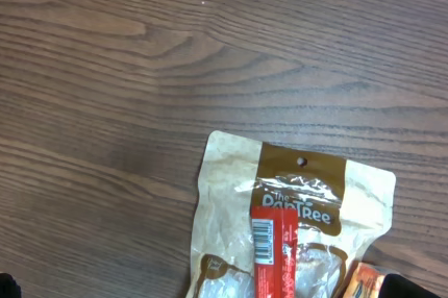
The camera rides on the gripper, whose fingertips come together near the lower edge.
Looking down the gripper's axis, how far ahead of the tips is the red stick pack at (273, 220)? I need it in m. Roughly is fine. Roughly 0.14 metres.
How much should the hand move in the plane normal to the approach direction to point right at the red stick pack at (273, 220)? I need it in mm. Right by 59 millimetres, down by 67 millimetres.
